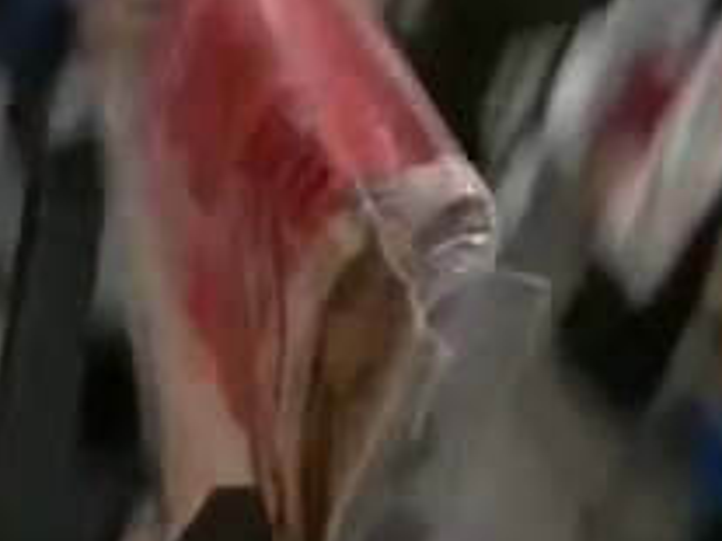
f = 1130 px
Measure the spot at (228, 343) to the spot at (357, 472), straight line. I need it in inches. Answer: 1.1in
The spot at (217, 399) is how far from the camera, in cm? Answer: 11.2cm
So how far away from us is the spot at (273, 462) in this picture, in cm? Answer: 9.6cm
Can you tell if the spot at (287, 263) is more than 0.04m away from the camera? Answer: Yes
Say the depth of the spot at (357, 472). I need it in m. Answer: 0.084m
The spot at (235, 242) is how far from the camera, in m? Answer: 0.108m
